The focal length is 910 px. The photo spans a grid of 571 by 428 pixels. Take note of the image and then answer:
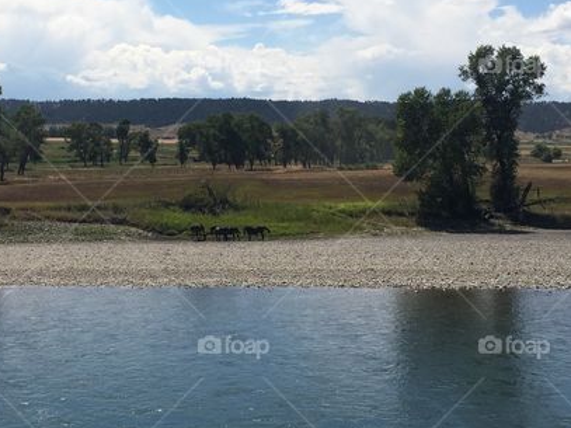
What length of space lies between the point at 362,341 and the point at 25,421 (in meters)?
14.6

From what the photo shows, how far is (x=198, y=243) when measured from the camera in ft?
217

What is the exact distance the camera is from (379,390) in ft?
95.9

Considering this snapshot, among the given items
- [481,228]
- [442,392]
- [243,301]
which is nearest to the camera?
[442,392]

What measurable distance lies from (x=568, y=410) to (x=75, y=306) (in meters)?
24.1

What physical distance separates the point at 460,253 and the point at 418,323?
882 inches

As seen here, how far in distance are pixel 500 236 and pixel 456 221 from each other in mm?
6211

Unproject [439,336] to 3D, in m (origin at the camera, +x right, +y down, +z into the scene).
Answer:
(6.09, 4.82, 37.47)

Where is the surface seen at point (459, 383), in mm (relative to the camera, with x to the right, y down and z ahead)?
(5559, 5442, 30516)

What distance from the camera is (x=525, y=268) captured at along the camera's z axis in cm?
5486

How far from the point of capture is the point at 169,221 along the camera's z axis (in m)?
70.7

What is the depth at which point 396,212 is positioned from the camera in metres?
78.5

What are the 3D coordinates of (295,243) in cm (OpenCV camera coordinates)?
(64, 208, 6617)

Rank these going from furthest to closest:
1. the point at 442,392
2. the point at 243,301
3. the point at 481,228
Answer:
the point at 481,228, the point at 243,301, the point at 442,392

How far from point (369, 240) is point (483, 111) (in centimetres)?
2043

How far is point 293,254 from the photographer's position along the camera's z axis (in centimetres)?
6057

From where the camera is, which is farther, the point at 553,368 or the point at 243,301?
the point at 243,301

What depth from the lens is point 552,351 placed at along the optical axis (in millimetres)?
34939

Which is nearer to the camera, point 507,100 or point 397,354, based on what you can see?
point 397,354

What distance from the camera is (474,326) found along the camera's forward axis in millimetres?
39565

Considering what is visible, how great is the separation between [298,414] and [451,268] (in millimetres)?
29923

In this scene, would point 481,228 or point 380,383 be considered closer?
point 380,383

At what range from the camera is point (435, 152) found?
76.2m
